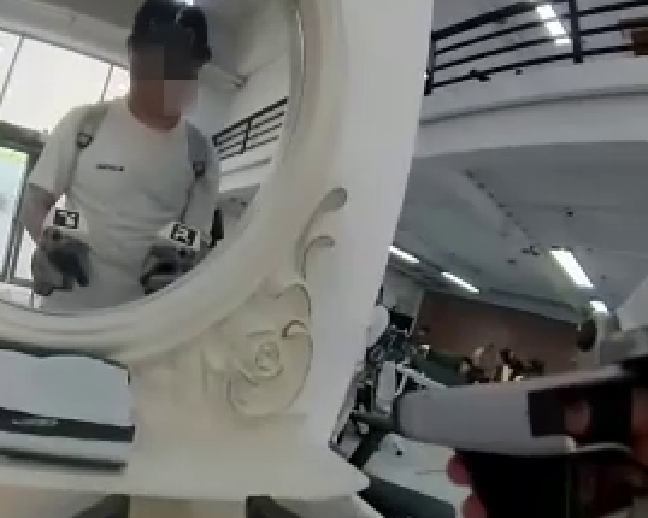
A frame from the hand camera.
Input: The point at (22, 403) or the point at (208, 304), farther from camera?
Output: the point at (208, 304)
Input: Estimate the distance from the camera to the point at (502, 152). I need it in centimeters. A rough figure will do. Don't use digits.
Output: two hundred seventy-one centimetres
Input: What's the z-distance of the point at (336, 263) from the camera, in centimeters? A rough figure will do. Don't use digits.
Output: fifty-four centimetres
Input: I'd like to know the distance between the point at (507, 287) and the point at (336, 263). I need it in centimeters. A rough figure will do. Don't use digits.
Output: six hundred forty-four centimetres
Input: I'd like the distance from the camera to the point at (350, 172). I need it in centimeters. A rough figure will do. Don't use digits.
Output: fifty-four centimetres
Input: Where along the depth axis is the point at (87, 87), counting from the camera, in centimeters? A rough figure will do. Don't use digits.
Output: thirty-two centimetres
